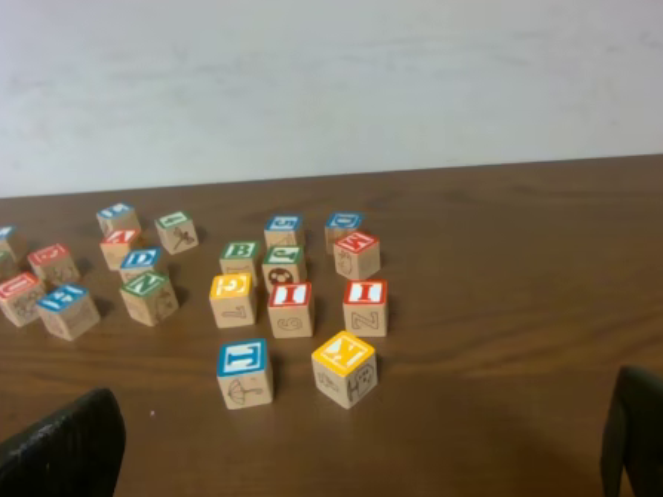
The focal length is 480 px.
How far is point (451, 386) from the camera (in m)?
0.32
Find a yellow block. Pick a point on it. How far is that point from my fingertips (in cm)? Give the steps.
Where the fingertips would meet: at (353, 424), depth ~ 9.5 cm
Yellow block: at (344, 352), depth ~ 30.5 cm
Ahead = object depth - fingertip depth = 30.5 - 9.5 = 21.0 cm
Right of the fingertips ~ -0.6 cm
Down from the fingertips ~ 3.2 cm
Total distance = sqrt(ahead**2 + right**2 + down**2) = sqrt(21.0**2 + (-0.6)**2 + 3.2**2) = 21.3 cm
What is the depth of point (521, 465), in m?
0.26
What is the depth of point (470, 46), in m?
0.55
